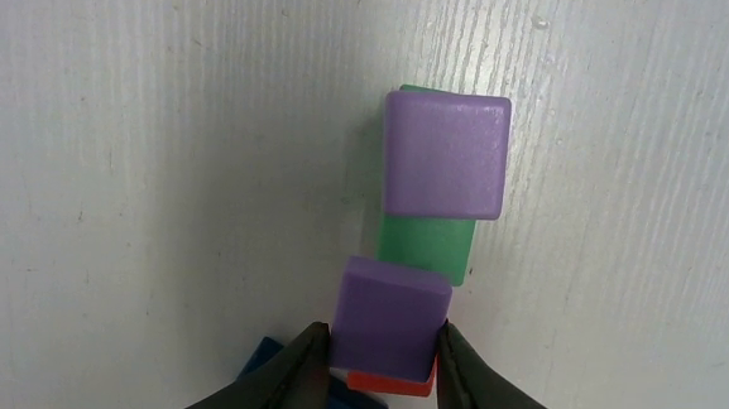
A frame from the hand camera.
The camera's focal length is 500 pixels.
the lilac cube at 394,306 - width	0.028 m
the green block at 433,245 camera range	0.156 m
the lilac cube at 394,306 camera range	0.133 m
